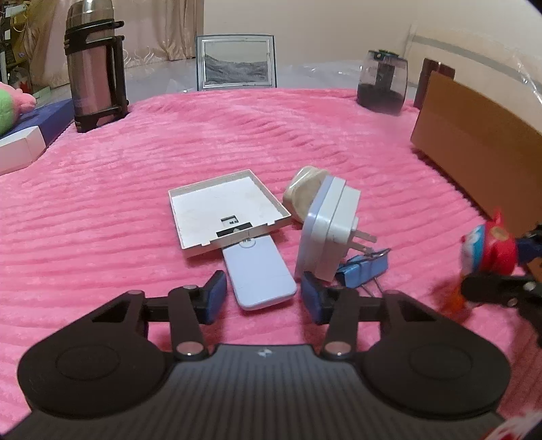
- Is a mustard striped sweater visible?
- no
- Compute the depth of the point at column 226, row 172 in camera coordinates. (Unit: cm) No need to be exact.
- The camera is 28 centimeters from the point at column 226, row 172.
- For this image, is the camera closer to the dark jar at column 383, row 83 or not, when compared with the point at column 416, row 135? Write "null" for anything that's not in the picture.
- no
- what depth is the point at column 230, row 168 at
(Unit: cm) No need to be exact.
- About 29 centimeters.
